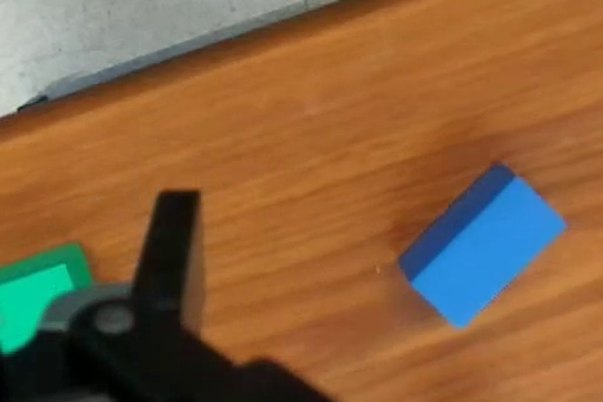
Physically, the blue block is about 6.0 cm in length.
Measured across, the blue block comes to 3.8 cm.
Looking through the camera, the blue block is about 36.4 cm away.
